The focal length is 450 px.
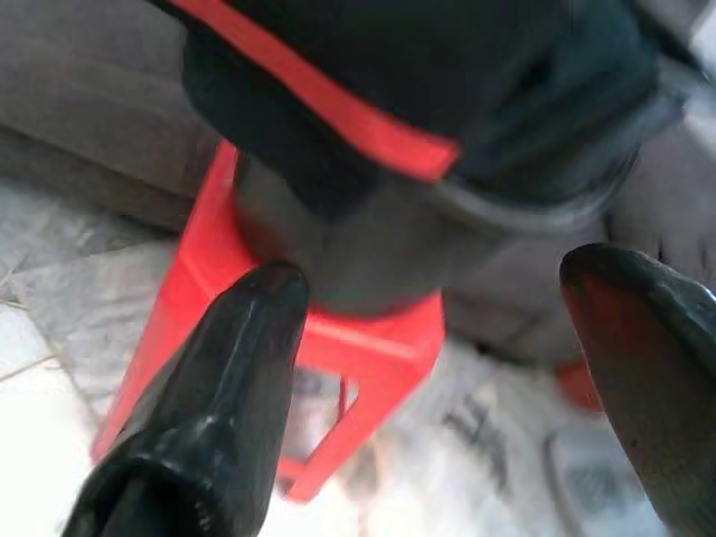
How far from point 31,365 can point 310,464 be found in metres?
0.438

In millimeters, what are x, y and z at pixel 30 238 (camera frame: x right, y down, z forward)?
(-566, -44, 778)

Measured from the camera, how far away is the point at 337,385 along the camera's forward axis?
86.9cm

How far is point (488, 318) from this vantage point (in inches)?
35.52

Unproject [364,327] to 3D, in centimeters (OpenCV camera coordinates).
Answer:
(0.5, 5.7, 40.9)

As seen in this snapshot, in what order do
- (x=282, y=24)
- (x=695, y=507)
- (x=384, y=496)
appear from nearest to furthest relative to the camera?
(x=695, y=507) < (x=282, y=24) < (x=384, y=496)

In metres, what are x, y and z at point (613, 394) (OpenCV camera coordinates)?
(0.047, 0.024, 0.083)

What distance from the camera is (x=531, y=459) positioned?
3.261 feet

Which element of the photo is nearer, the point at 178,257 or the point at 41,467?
the point at 178,257

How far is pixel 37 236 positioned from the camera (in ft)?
2.579

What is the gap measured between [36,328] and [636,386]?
83.2 cm

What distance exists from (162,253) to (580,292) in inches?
34.82

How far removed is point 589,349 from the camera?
0.091 m

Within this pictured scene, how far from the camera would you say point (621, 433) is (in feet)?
0.267

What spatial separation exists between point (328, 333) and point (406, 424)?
1.896 feet

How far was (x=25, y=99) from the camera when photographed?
58.1 centimetres

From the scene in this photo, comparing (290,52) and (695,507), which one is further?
(290,52)

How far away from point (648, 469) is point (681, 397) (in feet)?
0.055

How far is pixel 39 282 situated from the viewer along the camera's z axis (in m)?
0.740

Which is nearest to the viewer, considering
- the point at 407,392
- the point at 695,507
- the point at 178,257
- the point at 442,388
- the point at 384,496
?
the point at 695,507

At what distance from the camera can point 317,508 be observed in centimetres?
73.3

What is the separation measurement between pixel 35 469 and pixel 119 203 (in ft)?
1.331

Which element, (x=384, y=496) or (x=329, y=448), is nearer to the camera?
(x=329, y=448)
